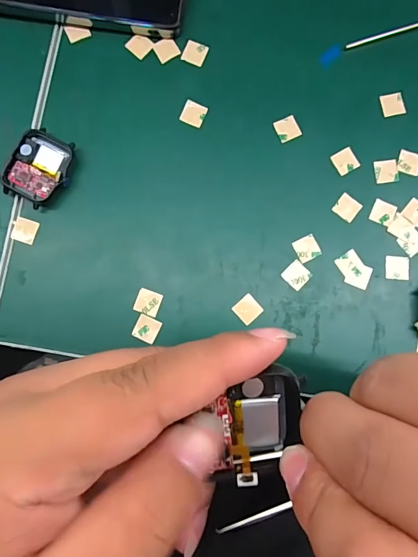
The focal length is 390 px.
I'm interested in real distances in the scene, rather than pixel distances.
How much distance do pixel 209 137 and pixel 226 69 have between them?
50 mm

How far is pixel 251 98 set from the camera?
0.881 ft

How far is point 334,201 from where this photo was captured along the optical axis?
26.2 centimetres

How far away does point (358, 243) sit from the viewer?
0.848 ft

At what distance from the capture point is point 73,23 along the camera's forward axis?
0.270m

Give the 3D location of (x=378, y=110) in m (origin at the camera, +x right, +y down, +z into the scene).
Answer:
(0.117, -0.116, 0.269)

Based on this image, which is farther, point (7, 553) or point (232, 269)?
point (232, 269)

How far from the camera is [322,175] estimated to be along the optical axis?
0.264 meters

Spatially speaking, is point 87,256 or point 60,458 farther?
point 87,256

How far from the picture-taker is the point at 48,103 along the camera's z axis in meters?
0.264

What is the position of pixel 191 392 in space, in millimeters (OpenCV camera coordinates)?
(-5, 30, 104)

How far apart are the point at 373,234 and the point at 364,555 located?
8.41 inches

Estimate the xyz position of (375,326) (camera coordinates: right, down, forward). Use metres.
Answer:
(0.109, 0.031, 0.254)

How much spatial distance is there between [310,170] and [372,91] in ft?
0.238

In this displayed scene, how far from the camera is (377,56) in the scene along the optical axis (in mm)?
271

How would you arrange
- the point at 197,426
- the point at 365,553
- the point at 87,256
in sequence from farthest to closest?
the point at 87,256 > the point at 197,426 > the point at 365,553

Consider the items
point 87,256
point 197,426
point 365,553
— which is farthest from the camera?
point 87,256

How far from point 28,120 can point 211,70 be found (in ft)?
0.423

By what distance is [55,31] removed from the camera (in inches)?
10.61

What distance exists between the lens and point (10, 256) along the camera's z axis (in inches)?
10.02

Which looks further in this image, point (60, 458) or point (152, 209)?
point (152, 209)

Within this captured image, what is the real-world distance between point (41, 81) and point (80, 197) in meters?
0.086
